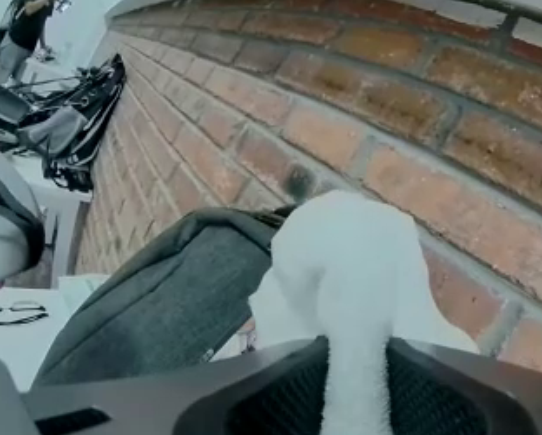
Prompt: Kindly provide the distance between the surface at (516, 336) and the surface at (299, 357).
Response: 0.162 m

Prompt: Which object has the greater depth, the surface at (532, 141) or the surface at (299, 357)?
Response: The surface at (532, 141)

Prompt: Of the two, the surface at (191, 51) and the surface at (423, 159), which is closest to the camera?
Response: The surface at (423, 159)

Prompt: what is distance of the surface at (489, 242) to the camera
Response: 0.144 m

